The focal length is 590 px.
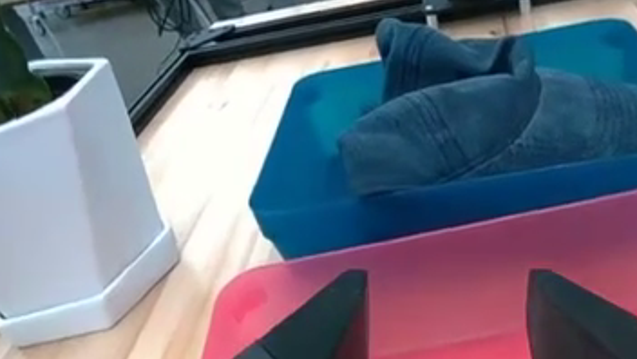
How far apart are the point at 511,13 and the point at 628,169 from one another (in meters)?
0.42

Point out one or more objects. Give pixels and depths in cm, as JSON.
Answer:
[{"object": "dark blue denim hat", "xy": [493, 120], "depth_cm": 31.4}]

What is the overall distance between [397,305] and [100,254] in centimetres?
19.1

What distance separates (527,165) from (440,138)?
1.96 inches

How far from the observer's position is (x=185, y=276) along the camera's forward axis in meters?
0.41

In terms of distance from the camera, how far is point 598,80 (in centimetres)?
34.7

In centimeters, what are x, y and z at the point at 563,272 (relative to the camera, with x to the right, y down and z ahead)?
(11.9, 4.5, 27.1)

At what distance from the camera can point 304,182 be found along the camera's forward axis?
1.336 ft

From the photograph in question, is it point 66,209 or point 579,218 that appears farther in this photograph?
point 66,209

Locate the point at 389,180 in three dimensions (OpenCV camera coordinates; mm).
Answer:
(38, 1, 303)

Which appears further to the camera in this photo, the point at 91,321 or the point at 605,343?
the point at 91,321

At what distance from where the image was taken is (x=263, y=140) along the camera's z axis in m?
0.55

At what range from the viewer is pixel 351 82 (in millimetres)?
459

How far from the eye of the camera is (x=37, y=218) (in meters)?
0.35

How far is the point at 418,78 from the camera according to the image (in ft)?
1.27

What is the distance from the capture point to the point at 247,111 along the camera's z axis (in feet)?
2.02

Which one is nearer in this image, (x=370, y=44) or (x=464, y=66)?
(x=464, y=66)

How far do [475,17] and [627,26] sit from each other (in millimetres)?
285
